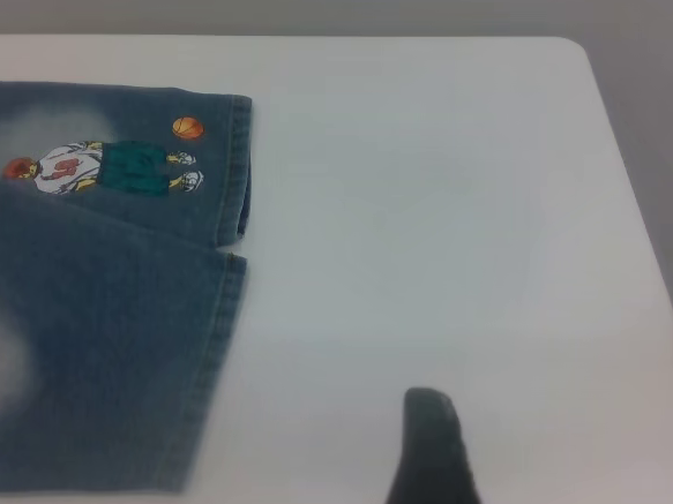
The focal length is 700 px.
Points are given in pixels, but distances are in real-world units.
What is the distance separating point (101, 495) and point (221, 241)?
0.671 ft

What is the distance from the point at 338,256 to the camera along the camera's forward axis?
0.55 metres

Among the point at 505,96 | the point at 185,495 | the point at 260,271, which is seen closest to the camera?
the point at 185,495

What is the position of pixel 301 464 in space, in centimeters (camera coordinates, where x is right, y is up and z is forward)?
(-2.2, -13.3, 44.1)

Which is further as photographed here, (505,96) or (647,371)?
(505,96)

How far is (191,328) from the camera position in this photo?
0.50m

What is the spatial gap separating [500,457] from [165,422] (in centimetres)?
21.4

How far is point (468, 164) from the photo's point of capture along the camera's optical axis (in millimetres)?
619

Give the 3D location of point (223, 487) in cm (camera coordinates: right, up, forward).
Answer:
(-6.9, -14.4, 43.0)

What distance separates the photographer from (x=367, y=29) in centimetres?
81.0

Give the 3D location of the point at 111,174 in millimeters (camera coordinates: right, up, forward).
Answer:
(-190, 65, 590)

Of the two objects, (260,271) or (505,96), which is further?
(505,96)

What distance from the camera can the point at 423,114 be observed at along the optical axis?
66.3cm

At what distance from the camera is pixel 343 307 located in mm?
518

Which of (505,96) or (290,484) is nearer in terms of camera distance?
(290,484)

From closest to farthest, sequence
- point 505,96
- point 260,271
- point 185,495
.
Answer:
point 185,495
point 260,271
point 505,96

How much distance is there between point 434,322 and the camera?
1.677 feet

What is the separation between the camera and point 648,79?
31.48 inches

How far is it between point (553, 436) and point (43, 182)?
0.44 metres

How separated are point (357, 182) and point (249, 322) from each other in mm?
167

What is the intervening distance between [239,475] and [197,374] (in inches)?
3.02

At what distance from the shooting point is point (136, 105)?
65.2cm

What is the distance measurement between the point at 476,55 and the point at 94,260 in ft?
1.42
